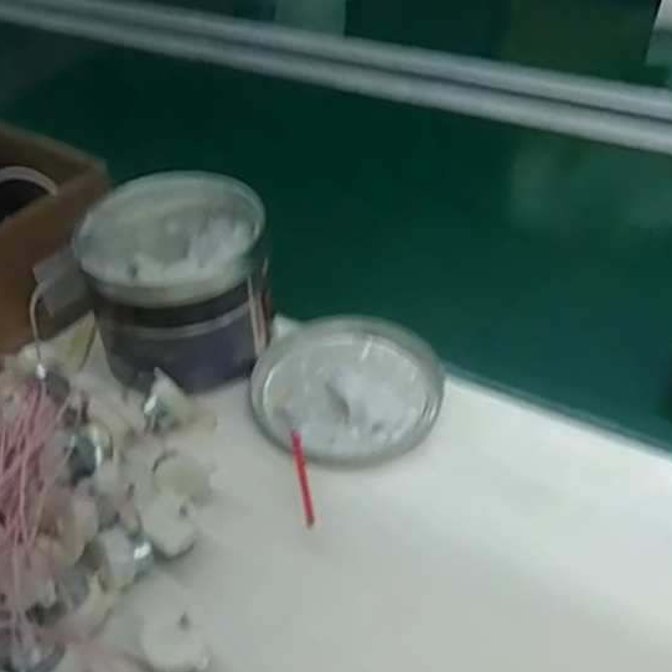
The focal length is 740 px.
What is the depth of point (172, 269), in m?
0.486
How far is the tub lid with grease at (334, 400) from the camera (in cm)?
52.9
